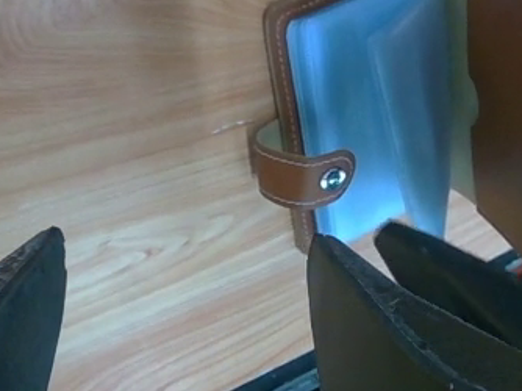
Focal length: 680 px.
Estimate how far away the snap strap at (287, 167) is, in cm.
23.5
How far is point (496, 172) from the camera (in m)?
0.238
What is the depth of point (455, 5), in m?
0.235
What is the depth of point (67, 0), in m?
0.194
